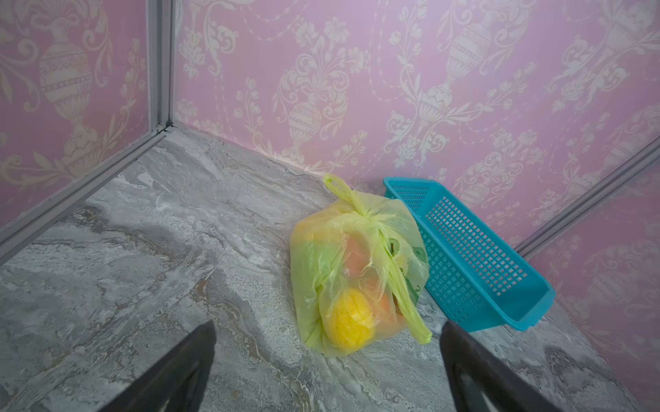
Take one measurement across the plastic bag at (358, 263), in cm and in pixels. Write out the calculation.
Real span ≈ 26.5 cm
Edges: (348, 186), (369, 343)
Span in pixels = √((369 − 348)² + (343 − 186)²) = 158 px
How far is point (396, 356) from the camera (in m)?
0.349
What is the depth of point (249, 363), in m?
0.267
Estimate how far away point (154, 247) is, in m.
0.318
